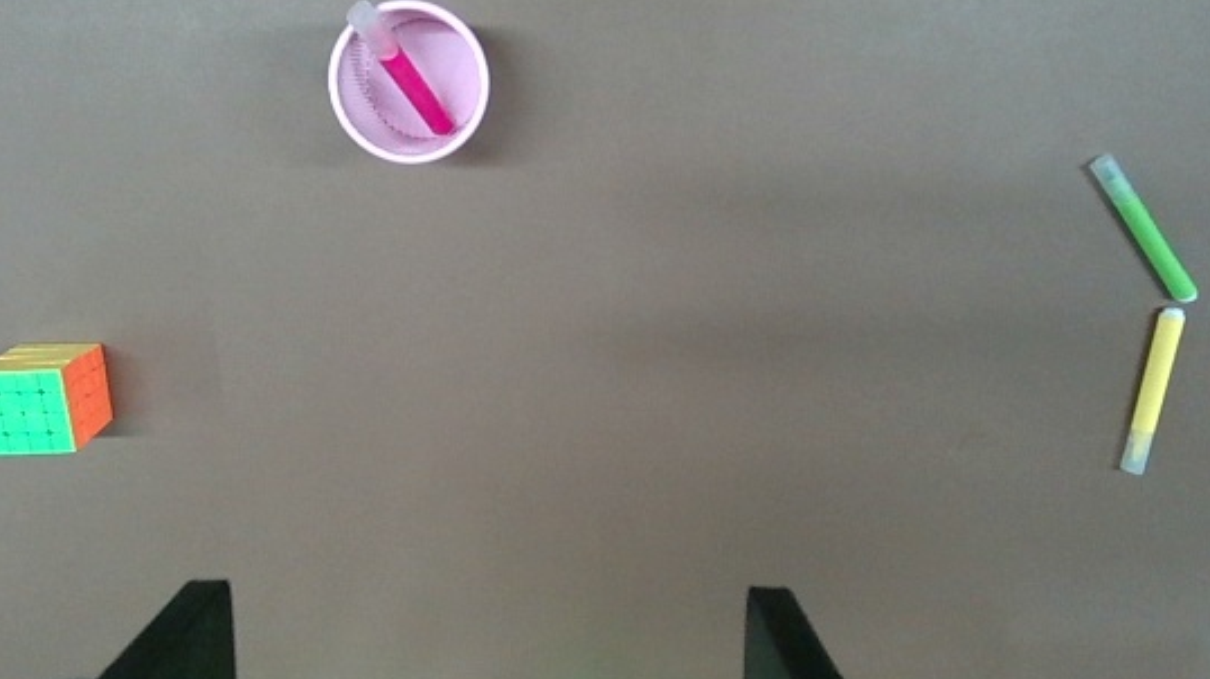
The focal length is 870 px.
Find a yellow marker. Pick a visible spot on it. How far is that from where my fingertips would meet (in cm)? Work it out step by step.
Where the fingertips would meet: pixel (489, 638), depth ≈ 16.4 cm
Yellow marker: pixel (1170, 322), depth ≈ 64.3 cm
Ahead = object depth - fingertip depth = 64.3 - 16.4 = 47.9 cm
Right of the fingertips ≈ 47.7 cm
Down from the fingertips ≈ -5.2 cm
Distance = √(ahead² + right² + down²) = √(47.9² + 47.7² + (-5.2)²) = 67.8 cm
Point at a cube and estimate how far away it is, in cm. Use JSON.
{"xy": [39, 394], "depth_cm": 56.9}
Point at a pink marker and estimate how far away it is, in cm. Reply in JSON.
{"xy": [365, 19], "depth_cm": 46.7}
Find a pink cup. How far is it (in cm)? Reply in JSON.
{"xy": [435, 50], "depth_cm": 56.6}
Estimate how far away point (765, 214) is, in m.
0.617
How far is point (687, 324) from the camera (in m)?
0.636
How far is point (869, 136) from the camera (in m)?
0.605
